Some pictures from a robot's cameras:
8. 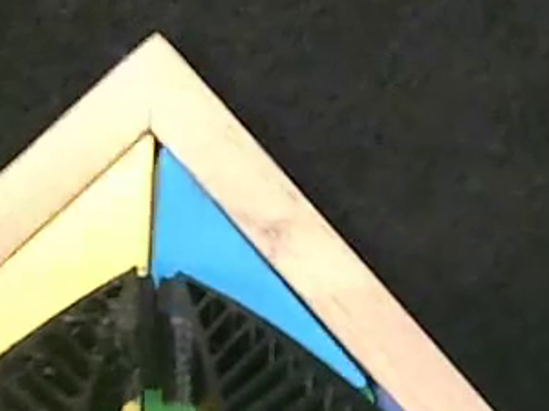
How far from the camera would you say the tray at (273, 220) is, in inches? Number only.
5.1
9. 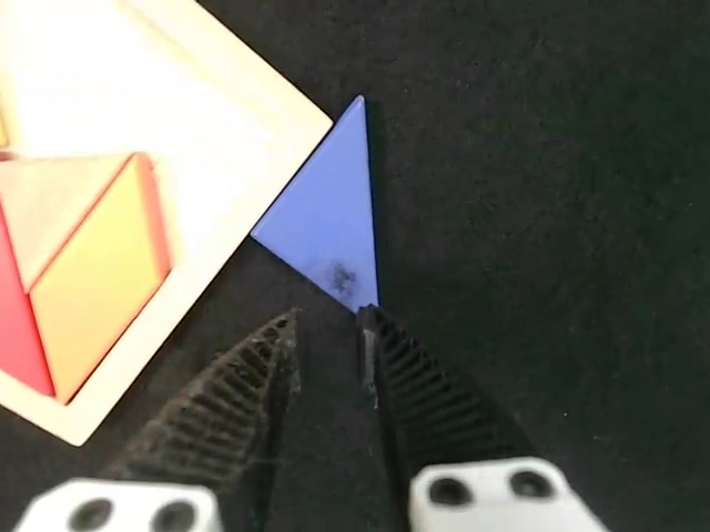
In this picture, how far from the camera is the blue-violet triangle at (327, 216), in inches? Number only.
5.6
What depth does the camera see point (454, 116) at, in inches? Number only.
5.8
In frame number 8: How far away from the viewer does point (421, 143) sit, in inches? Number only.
5.4
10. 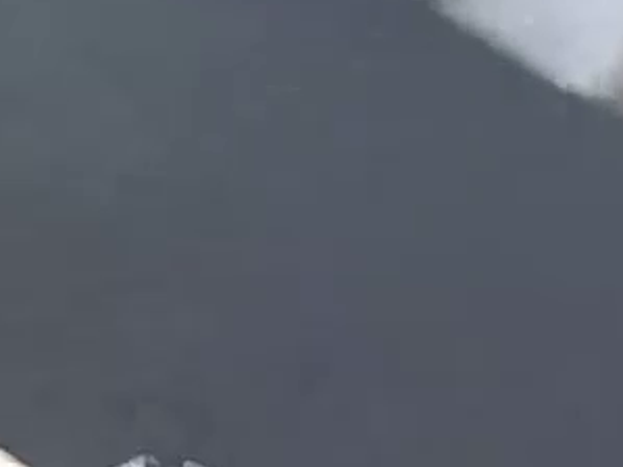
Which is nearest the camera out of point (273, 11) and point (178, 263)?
point (178, 263)
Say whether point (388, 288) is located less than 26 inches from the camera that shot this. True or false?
True.
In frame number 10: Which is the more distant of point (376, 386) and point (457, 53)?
point (457, 53)
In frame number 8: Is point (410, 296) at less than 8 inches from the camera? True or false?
True.
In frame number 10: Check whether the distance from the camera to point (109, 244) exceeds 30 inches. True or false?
False.
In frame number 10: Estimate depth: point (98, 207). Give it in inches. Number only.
13.8
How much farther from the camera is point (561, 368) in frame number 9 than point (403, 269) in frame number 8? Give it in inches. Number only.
1.3
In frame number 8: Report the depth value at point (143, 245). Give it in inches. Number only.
5.1
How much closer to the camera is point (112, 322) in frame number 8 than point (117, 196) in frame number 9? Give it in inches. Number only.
0.8
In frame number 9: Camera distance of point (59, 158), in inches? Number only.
5.4
